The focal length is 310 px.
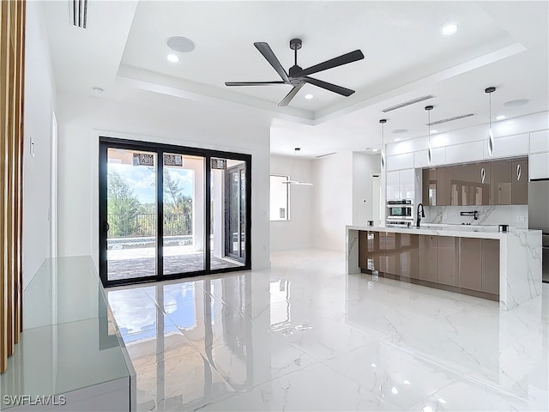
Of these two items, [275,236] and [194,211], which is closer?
[194,211]

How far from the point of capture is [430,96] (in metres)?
4.66

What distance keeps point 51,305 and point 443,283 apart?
4959mm

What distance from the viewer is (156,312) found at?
381 cm

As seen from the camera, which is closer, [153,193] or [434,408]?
[434,408]

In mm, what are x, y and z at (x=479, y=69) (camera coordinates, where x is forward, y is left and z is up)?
(3766, -2486, 1663)

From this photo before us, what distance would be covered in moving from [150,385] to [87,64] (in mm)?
3551

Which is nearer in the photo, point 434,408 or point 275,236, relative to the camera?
point 434,408

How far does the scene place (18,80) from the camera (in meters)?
1.37

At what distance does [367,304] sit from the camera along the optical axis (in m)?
4.09

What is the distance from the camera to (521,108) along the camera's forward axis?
5254 mm

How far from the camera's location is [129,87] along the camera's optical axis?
4.33 metres

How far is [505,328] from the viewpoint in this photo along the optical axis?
327 centimetres

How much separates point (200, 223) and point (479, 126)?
5913 mm

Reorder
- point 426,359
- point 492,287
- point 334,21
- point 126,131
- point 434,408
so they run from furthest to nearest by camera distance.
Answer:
point 126,131
point 492,287
point 334,21
point 426,359
point 434,408

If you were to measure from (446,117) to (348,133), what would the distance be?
1937 mm

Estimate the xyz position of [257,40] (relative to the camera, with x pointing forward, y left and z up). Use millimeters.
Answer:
(3541, 191, 1887)

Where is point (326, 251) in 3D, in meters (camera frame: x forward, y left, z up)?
(9.66, -1.62, -1.40)

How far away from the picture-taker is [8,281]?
1101 mm

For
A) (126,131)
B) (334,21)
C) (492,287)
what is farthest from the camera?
(126,131)

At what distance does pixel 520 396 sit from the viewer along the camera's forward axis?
2059mm

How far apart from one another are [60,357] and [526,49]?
4609 mm

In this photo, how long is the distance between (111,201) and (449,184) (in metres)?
6.80
